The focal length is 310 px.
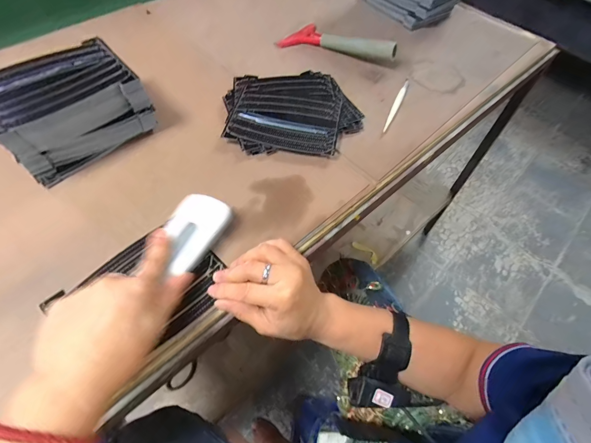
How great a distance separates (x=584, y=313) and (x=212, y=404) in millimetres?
1207

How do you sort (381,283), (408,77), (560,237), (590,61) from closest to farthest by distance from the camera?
(408,77) < (381,283) < (590,61) < (560,237)

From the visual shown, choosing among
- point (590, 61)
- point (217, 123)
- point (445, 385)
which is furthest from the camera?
point (590, 61)

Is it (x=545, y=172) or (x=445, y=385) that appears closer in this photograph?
(x=445, y=385)

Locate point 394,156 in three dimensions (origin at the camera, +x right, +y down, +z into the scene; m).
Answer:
(0.144, -0.096, 0.446)

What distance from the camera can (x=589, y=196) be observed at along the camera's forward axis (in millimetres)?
1180

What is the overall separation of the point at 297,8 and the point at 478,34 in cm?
39.7

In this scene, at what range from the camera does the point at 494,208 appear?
1.207 m

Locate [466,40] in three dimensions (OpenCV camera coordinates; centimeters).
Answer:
(39.3, -41.6, 69.0)

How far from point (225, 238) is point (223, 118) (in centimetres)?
19.1

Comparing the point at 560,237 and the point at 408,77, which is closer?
the point at 408,77

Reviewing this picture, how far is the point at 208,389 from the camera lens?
2.387 feet

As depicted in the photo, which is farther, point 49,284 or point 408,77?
point 408,77

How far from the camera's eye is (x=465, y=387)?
1.165ft

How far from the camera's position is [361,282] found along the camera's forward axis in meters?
0.579

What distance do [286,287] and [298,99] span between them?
1.016 ft

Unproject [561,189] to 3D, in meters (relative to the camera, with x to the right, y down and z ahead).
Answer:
(1.065, -0.129, 1.196)

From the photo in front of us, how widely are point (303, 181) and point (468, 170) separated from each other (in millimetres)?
685

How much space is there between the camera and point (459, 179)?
0.911 m

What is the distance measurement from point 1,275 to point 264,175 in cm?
30.0

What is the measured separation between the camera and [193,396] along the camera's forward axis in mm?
720

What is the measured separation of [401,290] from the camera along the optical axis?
107.9 cm

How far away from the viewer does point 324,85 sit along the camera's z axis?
0.500 m
